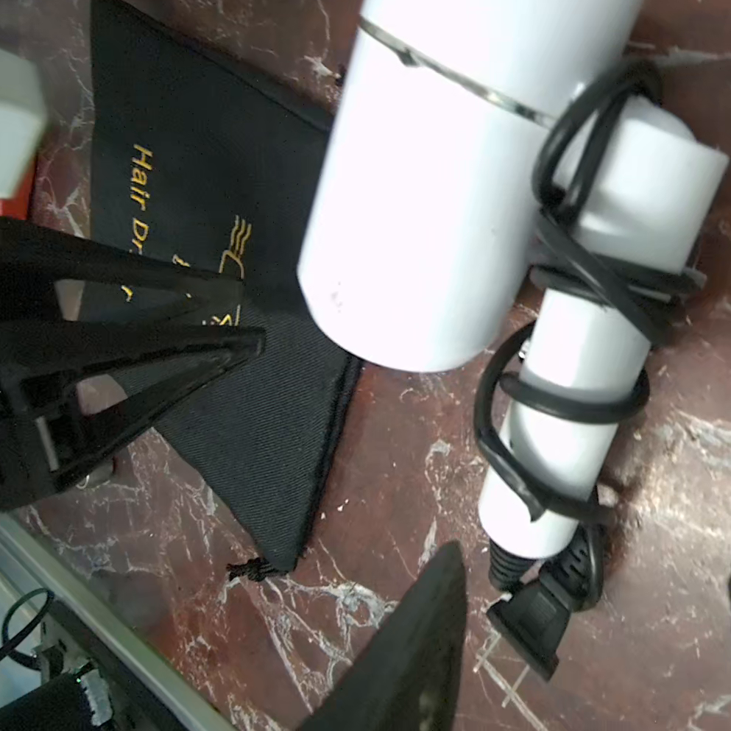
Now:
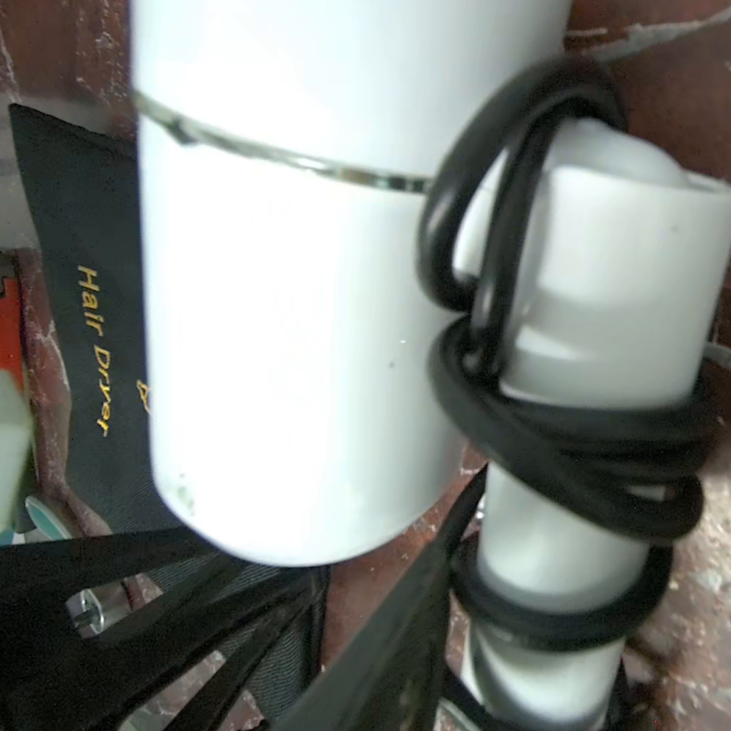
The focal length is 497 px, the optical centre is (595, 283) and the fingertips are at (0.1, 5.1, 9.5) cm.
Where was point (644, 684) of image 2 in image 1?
[608, 506]
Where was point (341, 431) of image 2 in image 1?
[458, 273]
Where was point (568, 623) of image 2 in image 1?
[587, 406]
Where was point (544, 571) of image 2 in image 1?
[575, 374]
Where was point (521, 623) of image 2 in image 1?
[555, 403]
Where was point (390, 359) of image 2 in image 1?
[493, 227]
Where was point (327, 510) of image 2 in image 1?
[430, 323]
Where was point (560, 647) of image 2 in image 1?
[580, 420]
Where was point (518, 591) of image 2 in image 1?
[554, 386]
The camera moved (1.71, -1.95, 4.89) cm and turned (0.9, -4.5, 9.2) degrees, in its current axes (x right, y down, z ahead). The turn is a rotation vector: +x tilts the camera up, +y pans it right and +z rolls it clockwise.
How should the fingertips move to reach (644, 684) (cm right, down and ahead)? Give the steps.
In image 1: (608, 506)
Lens distortion: small
Without the rotation = (608, 506) rotated by (-0.9, 4.5, -9.2) degrees = (684, 509)
Shift in y = 509 - 684 = -175 px
Pixels from centre = 509 - 283 = 226 px
Depth = (focal length * move down - pixels from centre * move ahead) / shift = (497 * (-1.95) - 226 * 4.89) / (-175) = (-969.15 - 1105.14) / (-175) = -2074.29 / (-175) = 11.9 cm
Right of the camera: about 1.2 cm
Down from the camera: about 9.0 cm
Offset = (right, down, depth) - fingertips = (1.2, 9.0, 11.9) - (0.1, 5.1, 9.5) = (1.1, 3.9, 2.4) cm
Would the fingertips close on that exact spot? no
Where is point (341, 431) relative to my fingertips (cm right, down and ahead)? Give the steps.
In image 1: (458, 273)
Lens distortion: small
Without the rotation = (458, 273) rotated by (-0.9, 4.5, -9.2) degrees = (500, 299)
Shift in x = 500 - 341 = 159 px
Pixels from centre = 500 - 595 = -95 px
Depth = (focal length * move right - pixels from centre * move ahead) / shift = (497 * 1.71 - (-95) * 4.89) / 159 = (849.87 - (-464.55)) / 159 = 1314.42 / 159 = 8.3 cm
Right of the camera: about -4.2 cm
Down from the camera: about 2.3 cm
Offset = (right, down, depth) - fingertips = (-4.2, 2.3, 8.3) - (0.1, 5.1, 9.5) = (-4.3, -2.8, -1.2) cm
Would the fingertips close on that exact spot? no
